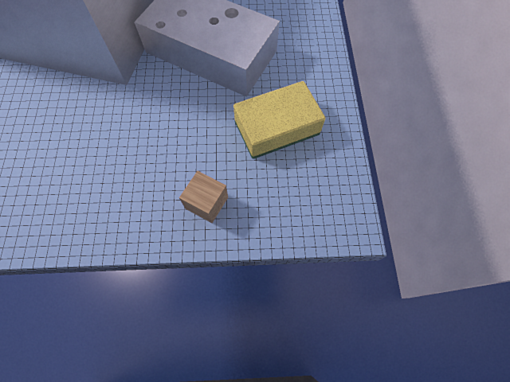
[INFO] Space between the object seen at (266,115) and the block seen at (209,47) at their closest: 1 inch
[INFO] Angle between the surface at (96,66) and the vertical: 0°
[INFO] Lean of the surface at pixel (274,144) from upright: 0°
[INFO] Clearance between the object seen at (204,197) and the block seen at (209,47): 6 inches
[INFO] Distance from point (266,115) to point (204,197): 5 inches
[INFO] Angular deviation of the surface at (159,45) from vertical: 0°
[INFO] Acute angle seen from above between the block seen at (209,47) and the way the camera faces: 64°
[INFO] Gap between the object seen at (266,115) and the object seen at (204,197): 2 inches
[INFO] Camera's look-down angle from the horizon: 68°
